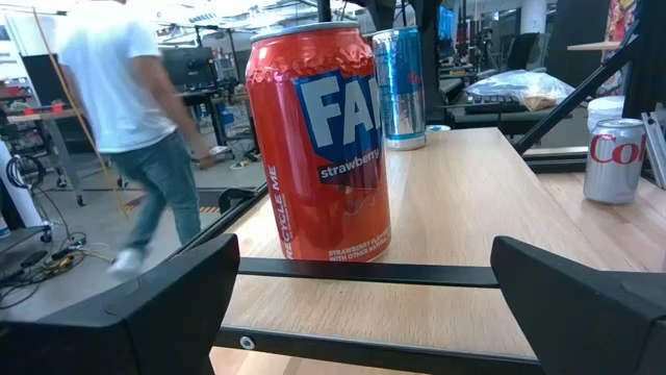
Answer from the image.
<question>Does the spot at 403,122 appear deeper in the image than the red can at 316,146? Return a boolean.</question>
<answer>True</answer>
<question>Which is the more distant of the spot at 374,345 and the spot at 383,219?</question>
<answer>The spot at 383,219</answer>
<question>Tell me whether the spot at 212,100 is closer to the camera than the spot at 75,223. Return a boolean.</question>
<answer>False</answer>
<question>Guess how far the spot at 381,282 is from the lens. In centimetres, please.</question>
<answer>17.1 centimetres</answer>
